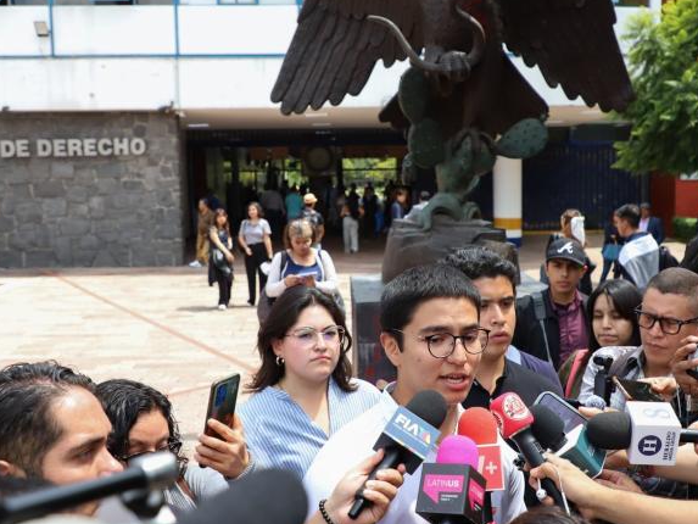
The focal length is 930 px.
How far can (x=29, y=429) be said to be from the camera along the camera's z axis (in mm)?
2011

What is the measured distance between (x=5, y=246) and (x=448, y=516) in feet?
63.4

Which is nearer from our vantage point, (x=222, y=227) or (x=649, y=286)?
(x=649, y=286)

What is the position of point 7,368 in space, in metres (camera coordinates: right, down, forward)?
(-0.92, 0.29, 2.60)

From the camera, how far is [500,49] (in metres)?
5.64

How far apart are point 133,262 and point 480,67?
15.2 meters

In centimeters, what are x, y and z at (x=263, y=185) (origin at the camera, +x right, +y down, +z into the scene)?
(-280, -252, 3120)

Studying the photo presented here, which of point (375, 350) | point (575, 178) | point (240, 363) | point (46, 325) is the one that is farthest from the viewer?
point (575, 178)

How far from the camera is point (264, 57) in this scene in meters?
18.6

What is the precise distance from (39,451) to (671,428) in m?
1.35

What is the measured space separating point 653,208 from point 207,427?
2516 cm

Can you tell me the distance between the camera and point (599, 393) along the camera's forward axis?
3.23 metres

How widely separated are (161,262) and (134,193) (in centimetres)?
154

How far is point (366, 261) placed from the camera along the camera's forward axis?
788 inches

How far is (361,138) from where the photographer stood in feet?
85.0

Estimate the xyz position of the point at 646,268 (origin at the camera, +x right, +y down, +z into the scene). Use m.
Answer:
(1.96, 0.04, 6.00)

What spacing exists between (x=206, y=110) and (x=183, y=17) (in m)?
1.87

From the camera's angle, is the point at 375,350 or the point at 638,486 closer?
the point at 638,486

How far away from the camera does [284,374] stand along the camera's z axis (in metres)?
3.48

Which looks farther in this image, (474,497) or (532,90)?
(532,90)

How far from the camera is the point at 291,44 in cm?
658

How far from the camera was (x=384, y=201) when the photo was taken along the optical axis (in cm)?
2792

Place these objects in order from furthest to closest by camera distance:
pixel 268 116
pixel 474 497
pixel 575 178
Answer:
pixel 575 178
pixel 268 116
pixel 474 497
